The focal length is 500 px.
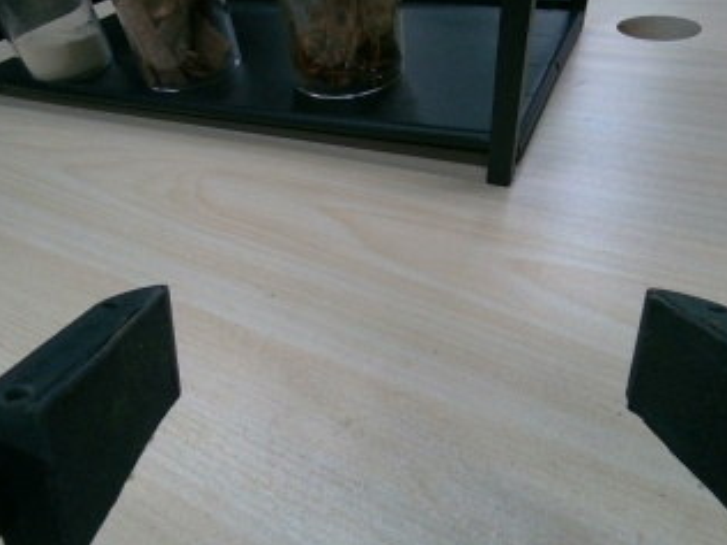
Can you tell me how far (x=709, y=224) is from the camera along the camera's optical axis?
0.188 meters

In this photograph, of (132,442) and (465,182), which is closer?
(132,442)

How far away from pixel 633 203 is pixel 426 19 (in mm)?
222

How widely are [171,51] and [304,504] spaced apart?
0.270 metres

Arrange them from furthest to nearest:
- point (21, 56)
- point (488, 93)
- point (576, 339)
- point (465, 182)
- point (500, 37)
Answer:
1. point (21, 56)
2. point (488, 93)
3. point (465, 182)
4. point (500, 37)
5. point (576, 339)

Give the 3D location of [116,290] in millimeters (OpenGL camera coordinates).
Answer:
(-96, -7, -191)

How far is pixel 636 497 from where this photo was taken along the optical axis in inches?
4.74

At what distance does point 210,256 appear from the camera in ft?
0.660

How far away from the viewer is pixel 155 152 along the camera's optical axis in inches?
10.69

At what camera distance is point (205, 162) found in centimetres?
25.7

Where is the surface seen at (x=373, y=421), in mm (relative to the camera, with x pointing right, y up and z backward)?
(3, -42, -141)

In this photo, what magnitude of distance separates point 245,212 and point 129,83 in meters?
0.173

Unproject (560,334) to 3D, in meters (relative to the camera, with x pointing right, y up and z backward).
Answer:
(0.061, -0.019, -0.157)

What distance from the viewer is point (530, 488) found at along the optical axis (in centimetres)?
12.4

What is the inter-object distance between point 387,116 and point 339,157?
3.3cm

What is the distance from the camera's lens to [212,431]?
0.143 metres

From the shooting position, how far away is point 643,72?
0.286 metres

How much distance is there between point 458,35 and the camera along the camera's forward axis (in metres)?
0.323

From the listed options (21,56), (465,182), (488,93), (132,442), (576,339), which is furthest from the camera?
(21,56)

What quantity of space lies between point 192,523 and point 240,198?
0.470 feet

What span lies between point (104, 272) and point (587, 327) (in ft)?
0.595

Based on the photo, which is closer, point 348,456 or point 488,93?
point 348,456

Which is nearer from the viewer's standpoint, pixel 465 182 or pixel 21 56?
pixel 465 182
